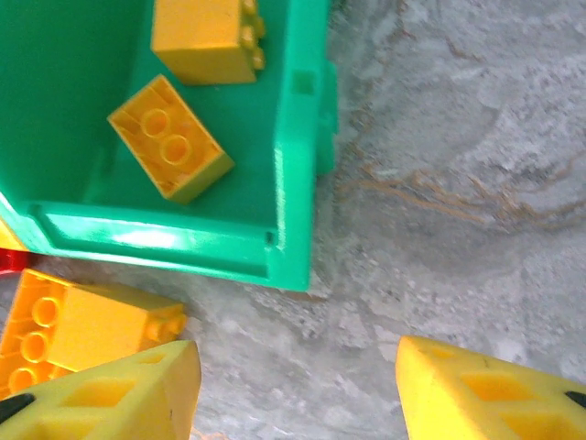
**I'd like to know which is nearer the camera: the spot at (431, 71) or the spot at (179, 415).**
the spot at (179, 415)

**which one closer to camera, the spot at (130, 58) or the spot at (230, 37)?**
the spot at (230, 37)

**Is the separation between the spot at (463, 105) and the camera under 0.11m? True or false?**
false

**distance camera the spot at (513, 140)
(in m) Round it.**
approximately 0.16m

